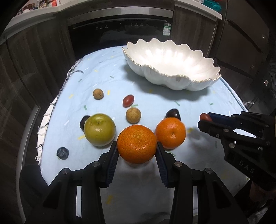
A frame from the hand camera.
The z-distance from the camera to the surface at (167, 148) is 15 cm.
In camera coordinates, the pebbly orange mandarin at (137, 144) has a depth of 10 cm.
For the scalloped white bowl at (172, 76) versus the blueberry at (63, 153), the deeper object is the scalloped white bowl.
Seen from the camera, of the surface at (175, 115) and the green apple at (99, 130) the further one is the surface at (175, 115).
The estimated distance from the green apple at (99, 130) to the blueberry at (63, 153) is 8 cm.
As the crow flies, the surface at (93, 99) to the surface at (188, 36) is 65 cm.
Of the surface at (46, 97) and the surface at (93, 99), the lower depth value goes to the surface at (93, 99).
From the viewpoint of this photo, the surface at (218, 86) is 26 cm away.
